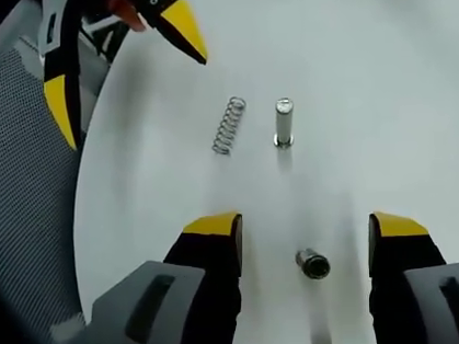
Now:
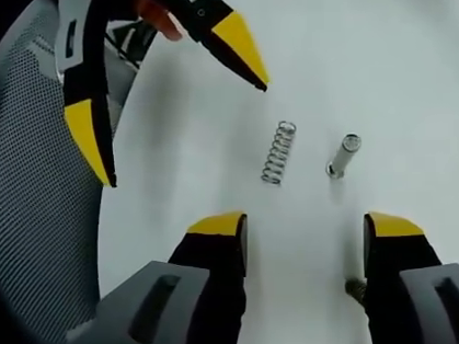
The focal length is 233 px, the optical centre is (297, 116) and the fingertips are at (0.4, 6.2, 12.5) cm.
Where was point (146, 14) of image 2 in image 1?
[116, 10]
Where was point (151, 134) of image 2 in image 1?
[120, 120]
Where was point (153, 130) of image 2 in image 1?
[122, 117]
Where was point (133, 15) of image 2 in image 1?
[106, 12]
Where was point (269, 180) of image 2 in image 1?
[219, 150]
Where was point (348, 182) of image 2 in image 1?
[295, 151]
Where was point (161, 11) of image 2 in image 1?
[128, 6]
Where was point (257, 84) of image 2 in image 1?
[199, 59]
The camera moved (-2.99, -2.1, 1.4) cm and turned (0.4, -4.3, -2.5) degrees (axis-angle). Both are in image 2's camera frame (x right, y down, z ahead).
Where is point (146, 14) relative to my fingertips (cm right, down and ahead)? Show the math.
Same point in image 1: (116, 10)
Lens distortion: too large to triangulate
Estimated depth ~ 15.6 cm
Right of the camera ~ -13.1 cm
Down from the camera ~ -8.8 cm
Offset = (right, down, depth) - fingertips = (-13.1, -8.8, 15.6) - (0.4, 6.2, 12.5) = (-13.5, -15.0, 3.1) cm
Between the fingers? no
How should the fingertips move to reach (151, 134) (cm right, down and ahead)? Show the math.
Same point in image 1: (120, 120)
Lens distortion: too large to triangulate
Estimated depth ~ 19.6 cm
Right of the camera ~ -14.3 cm
Down from the camera ~ 1.8 cm
Offset = (right, down, depth) - fingertips = (-14.3, 1.8, 19.6) - (0.4, 6.2, 12.5) = (-14.7, -4.4, 7.1) cm
Between the fingers? no
